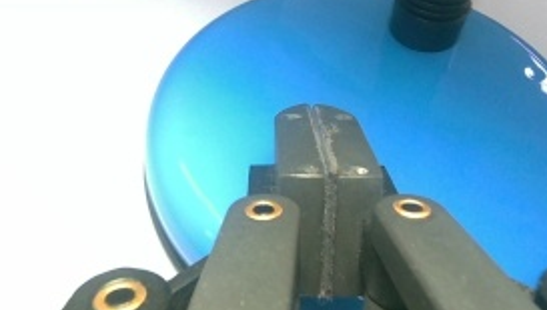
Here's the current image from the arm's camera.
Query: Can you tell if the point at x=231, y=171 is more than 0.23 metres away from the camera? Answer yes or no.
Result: no
